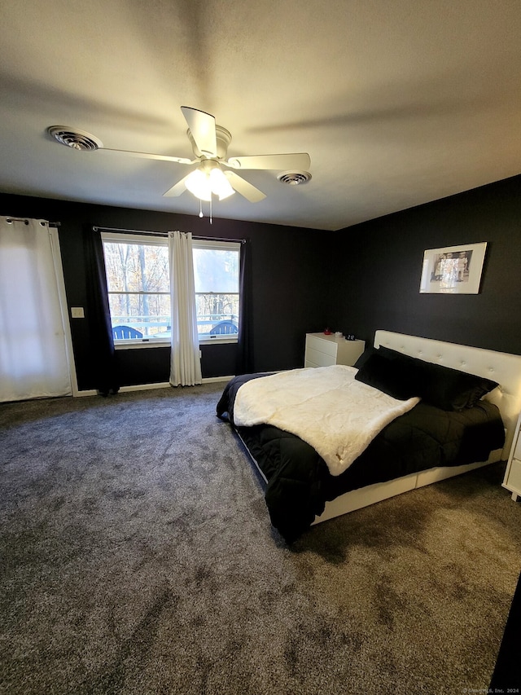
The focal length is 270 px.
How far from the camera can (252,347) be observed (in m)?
4.44

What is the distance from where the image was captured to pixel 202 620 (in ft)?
4.11

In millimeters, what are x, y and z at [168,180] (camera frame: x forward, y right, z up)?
(2611, -883, 1609)

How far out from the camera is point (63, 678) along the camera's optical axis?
1.06 metres

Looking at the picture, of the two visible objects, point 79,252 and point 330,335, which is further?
point 330,335

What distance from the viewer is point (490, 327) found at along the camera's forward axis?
257cm

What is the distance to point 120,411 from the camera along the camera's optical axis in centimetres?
333

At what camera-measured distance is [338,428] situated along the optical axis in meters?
1.85

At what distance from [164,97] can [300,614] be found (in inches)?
107

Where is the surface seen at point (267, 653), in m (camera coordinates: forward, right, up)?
(1.14, 0.03, -1.29)

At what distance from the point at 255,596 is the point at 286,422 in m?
0.94

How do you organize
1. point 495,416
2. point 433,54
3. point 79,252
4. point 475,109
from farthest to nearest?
point 79,252 → point 495,416 → point 475,109 → point 433,54

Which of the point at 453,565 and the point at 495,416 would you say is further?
the point at 495,416

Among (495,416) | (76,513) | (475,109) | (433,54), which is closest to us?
(433,54)

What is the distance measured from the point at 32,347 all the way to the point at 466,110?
4621 millimetres

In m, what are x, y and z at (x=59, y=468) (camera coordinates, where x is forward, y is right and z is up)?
(2.29, -1.70, -1.02)

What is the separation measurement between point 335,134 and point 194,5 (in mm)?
1056

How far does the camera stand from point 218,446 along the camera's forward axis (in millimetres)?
2633

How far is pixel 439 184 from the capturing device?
254cm

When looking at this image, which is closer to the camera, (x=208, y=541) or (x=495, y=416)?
(x=208, y=541)

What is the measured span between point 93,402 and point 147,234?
7.71 feet

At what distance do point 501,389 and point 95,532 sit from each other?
332 centimetres

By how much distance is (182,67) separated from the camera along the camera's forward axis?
1.26 meters
